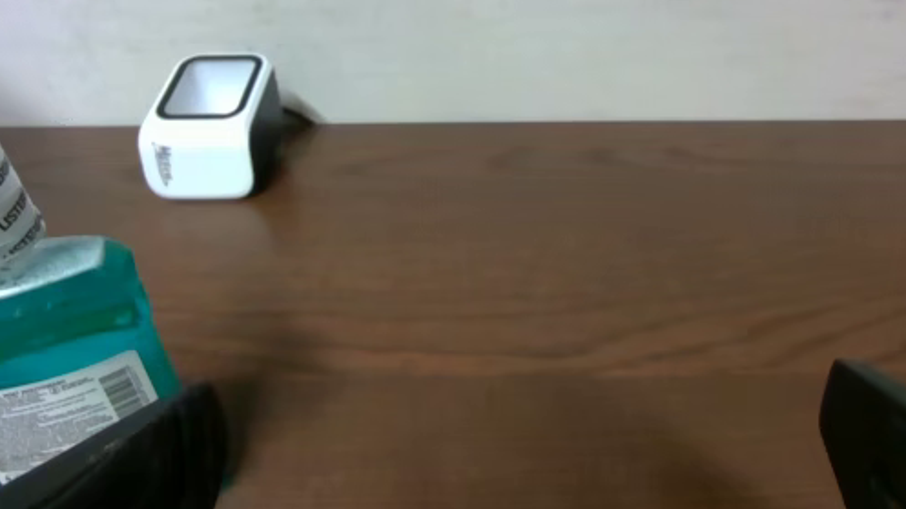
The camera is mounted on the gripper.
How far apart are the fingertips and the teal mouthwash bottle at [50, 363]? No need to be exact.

17 centimeters

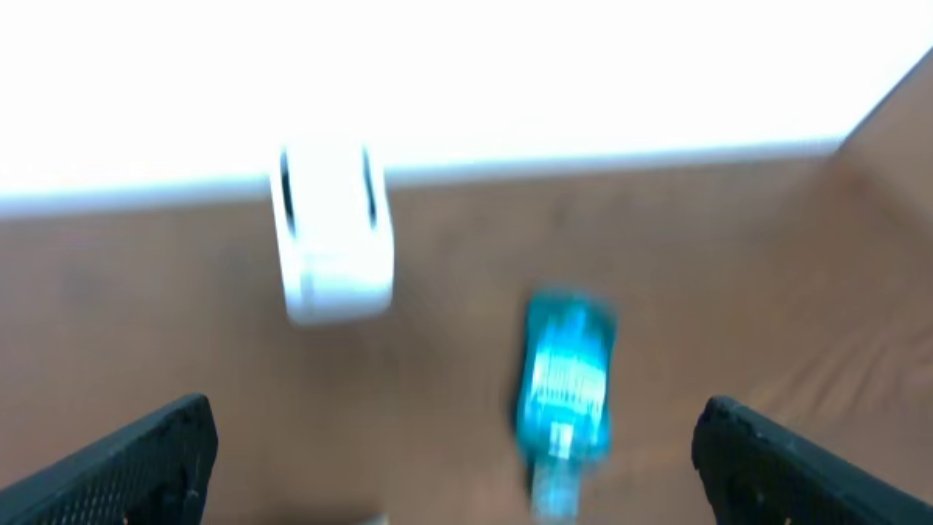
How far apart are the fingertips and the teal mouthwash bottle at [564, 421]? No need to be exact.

30 centimeters

